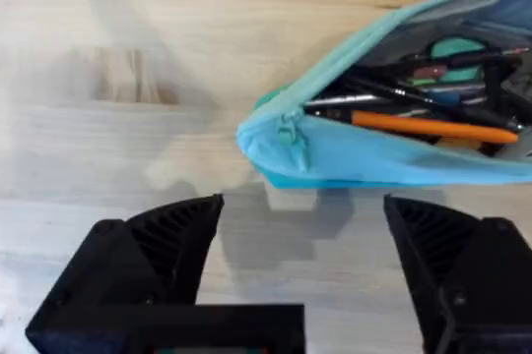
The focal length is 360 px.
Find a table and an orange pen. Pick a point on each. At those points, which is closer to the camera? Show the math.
Table: pixel (99, 118), depth ≈ 31.4 cm
Orange pen: pixel (433, 126), depth ≈ 25.0 cm
Compare the depths: 25.0 < 31.4
Closer: orange pen
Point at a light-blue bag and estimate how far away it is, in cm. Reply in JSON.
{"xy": [414, 147], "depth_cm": 20.5}
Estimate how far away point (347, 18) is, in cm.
29.8
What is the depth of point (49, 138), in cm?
31.7
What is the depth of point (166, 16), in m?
0.308
